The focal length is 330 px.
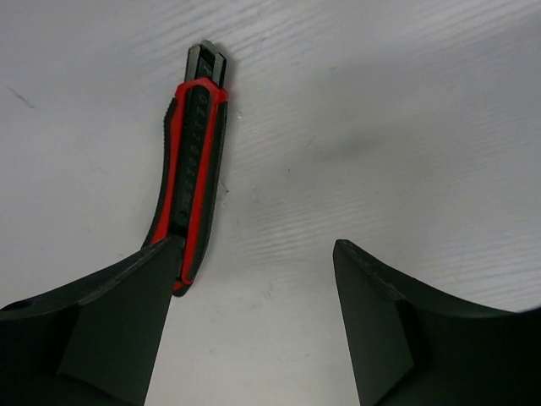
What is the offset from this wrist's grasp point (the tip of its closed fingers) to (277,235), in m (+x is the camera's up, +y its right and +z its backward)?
(0.000, 0.012, -0.059)

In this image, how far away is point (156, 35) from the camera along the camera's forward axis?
0.167m

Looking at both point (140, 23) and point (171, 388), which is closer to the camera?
point (140, 23)

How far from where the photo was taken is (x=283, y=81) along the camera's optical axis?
169 millimetres

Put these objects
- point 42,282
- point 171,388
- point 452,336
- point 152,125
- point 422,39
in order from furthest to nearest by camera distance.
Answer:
point 171,388 > point 42,282 > point 152,125 > point 422,39 > point 452,336

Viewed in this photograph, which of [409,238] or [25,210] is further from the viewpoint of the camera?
[25,210]

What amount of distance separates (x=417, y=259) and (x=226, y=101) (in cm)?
14.6

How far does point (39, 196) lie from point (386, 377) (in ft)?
0.761

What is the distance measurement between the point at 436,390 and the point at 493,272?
173 mm

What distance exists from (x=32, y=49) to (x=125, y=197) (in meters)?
0.093

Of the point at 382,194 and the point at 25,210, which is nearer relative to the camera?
the point at 382,194

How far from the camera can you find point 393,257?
20.5 cm

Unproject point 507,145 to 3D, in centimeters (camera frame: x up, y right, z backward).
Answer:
(3.2, 12.4, -16.9)

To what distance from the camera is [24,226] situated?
9.05 inches

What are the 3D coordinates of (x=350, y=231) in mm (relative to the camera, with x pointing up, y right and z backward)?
(-14, 50, -201)

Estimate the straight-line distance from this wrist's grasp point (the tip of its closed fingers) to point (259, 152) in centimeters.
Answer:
6.1

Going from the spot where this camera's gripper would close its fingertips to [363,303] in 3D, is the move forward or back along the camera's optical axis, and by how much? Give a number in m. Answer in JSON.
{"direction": "back", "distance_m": 0.045}

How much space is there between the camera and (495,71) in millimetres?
155

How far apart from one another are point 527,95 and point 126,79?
20.4 cm

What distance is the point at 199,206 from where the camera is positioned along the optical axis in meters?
0.187

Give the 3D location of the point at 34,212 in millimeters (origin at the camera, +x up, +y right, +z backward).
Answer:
(-3, -160, -224)

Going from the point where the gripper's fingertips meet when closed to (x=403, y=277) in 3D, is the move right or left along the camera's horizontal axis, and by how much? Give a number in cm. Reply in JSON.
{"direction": "right", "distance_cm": 4.6}

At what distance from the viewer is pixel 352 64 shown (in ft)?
0.530

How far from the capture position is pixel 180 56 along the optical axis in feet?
0.556

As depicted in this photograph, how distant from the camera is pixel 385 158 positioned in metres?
0.179

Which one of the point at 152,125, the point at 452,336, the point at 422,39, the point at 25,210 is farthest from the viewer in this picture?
the point at 25,210
